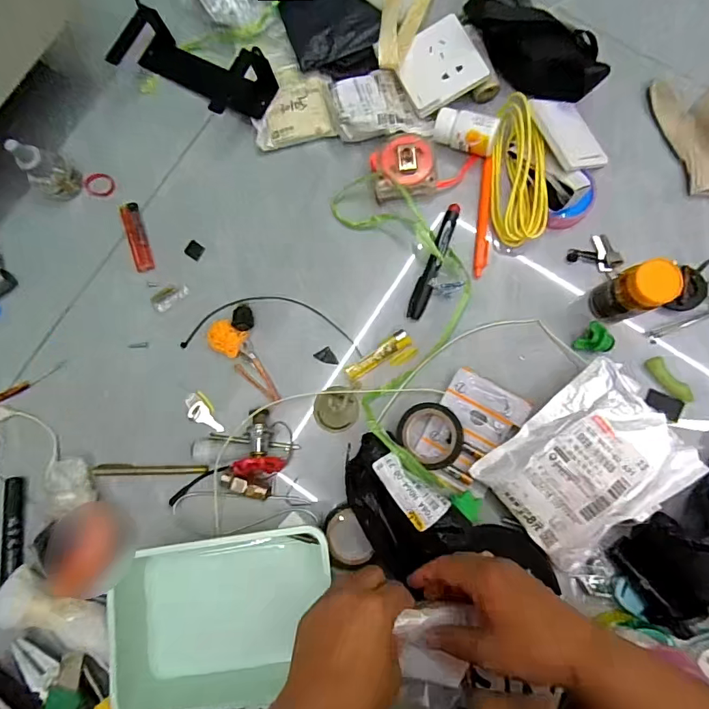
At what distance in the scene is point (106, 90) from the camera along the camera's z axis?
1.823 ft

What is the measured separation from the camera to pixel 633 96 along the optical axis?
1.665 feet

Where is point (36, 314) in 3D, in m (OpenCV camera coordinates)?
(-0.363, -0.046, 0.526)

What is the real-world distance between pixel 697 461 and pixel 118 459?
1.926 feet

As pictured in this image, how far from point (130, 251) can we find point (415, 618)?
1.560ft

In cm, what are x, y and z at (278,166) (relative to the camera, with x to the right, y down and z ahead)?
(-8.8, -21.8, 52.5)

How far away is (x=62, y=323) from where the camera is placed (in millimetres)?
528

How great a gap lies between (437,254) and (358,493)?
25.8 cm

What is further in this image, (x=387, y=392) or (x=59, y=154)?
(x=59, y=154)

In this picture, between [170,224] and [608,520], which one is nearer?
[608,520]

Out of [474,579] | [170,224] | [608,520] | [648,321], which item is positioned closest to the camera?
[474,579]

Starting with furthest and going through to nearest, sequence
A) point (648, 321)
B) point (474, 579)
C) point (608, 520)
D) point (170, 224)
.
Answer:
point (170, 224)
point (648, 321)
point (608, 520)
point (474, 579)

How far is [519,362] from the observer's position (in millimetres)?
480

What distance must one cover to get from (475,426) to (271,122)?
1.352 feet

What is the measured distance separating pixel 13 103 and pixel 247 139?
11.01 inches

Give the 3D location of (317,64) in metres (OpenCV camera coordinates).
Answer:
(-0.043, -0.339, 0.524)

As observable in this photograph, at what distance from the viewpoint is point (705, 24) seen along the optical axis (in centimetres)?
53.4

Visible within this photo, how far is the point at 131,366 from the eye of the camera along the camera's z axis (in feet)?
1.697

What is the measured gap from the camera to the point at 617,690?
27.7 centimetres

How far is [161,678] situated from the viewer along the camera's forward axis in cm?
44.5

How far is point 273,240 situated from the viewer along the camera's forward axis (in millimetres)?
521

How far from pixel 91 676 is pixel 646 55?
0.899 metres

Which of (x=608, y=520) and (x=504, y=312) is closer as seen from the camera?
(x=608, y=520)
